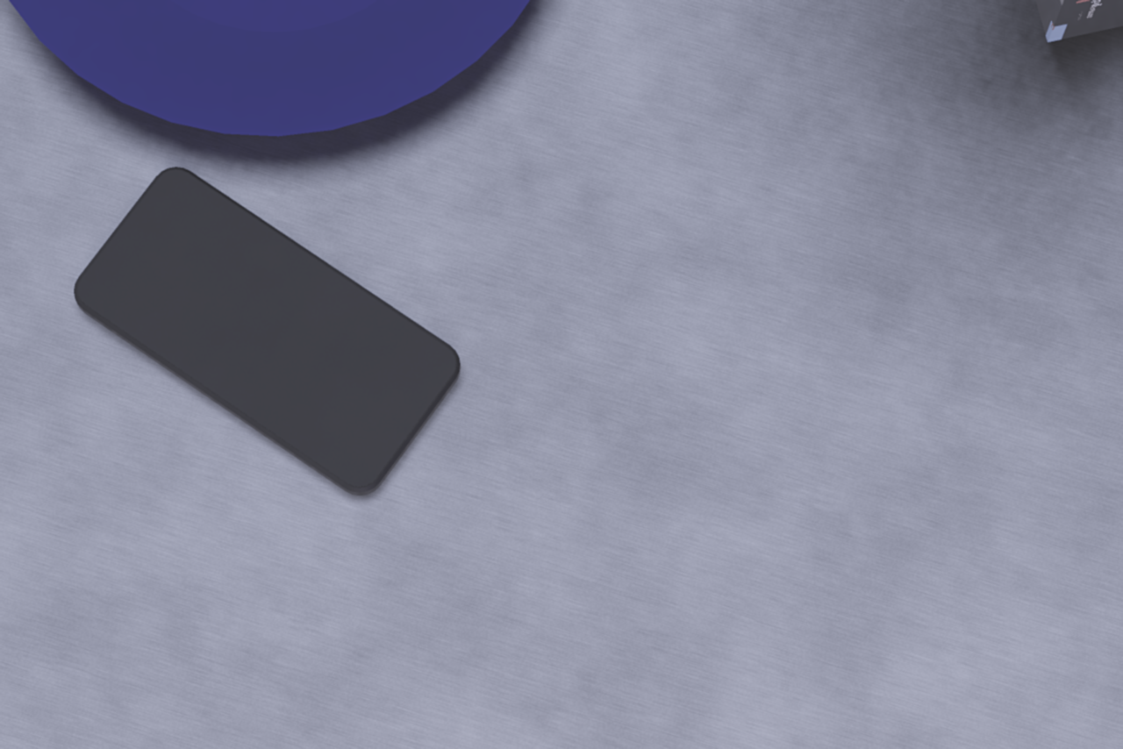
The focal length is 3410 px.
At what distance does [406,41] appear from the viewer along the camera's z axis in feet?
4.705

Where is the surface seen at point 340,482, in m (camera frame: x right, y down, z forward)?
(-0.090, 0.044, 1.387)

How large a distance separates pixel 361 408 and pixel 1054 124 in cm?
31.6

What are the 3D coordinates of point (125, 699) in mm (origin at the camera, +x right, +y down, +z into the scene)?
(-175, 130, 1369)

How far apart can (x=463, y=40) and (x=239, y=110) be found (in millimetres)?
98

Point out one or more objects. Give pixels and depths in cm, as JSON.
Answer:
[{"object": "phone", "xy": [268, 330], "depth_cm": 140.4}]

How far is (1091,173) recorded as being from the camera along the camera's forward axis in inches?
56.44

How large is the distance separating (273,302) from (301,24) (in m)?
0.125

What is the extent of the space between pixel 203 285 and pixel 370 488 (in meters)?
0.111

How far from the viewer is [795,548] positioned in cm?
138.8

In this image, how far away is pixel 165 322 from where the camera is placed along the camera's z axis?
140.4cm

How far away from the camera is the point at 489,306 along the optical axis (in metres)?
1.416

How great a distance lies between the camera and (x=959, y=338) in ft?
4.636

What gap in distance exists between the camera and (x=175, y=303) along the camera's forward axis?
140.7 cm

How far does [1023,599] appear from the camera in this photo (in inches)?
54.43
